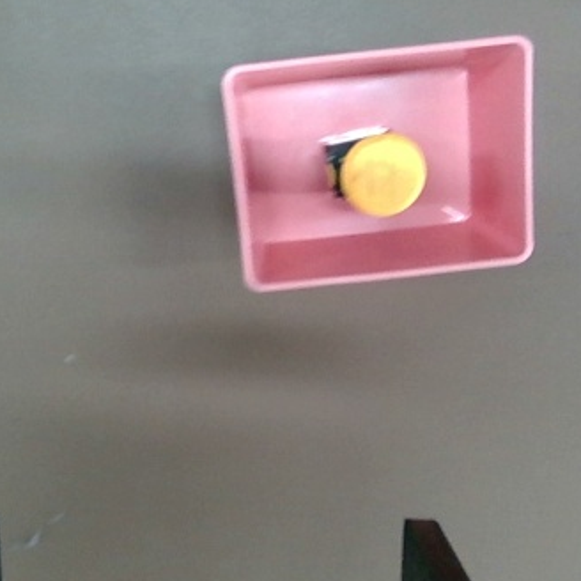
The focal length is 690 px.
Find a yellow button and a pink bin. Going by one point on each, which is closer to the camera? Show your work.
Yellow button: at (383, 167), depth: about 31.6 cm
Pink bin: at (457, 96), depth: about 38.6 cm
Compare the depths: 31.6 < 38.6
Closer to the camera: yellow button
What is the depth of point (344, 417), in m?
0.44
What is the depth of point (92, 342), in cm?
42.2
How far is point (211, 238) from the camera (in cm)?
40.6
